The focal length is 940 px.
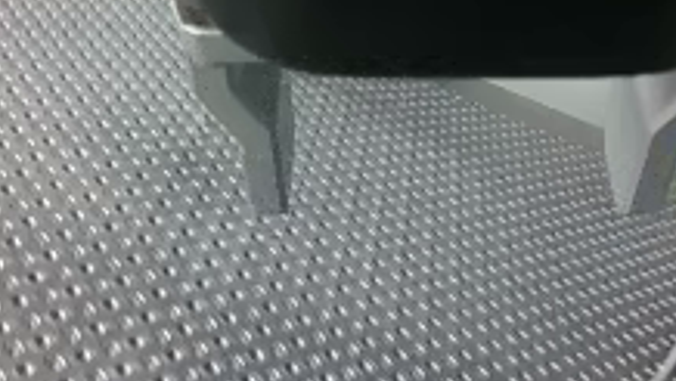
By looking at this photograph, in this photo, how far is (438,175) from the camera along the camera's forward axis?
2.433 feet

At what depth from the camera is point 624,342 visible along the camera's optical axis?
640 mm

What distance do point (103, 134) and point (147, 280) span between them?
0.14 meters

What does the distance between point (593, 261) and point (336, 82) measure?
264 millimetres

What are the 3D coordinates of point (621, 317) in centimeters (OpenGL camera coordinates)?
(20.1, -9.0, -66.4)

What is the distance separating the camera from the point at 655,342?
0.65 metres

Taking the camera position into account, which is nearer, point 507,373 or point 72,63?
point 507,373

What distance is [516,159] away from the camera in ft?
2.67

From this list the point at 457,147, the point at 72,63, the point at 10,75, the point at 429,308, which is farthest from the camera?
the point at 457,147

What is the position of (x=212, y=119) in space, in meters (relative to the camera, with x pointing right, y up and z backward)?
(-0.091, 0.052, -0.686)

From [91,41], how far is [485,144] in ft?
1.11

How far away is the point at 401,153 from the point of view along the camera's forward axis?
0.75 meters

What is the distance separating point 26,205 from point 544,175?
0.45 m

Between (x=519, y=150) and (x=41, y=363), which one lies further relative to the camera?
(x=519, y=150)

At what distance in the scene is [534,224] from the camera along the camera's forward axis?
73.1cm

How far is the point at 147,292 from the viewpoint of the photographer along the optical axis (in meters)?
0.51

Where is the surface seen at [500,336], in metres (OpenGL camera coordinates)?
(0.103, -0.092, -0.596)

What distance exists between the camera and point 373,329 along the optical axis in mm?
558

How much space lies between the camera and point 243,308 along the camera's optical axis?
1.745 ft

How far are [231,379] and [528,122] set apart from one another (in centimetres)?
49.6

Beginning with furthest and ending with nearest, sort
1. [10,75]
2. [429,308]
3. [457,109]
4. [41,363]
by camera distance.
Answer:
[457,109], [10,75], [429,308], [41,363]

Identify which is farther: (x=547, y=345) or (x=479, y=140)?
(x=479, y=140)

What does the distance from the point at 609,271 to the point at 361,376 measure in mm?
275
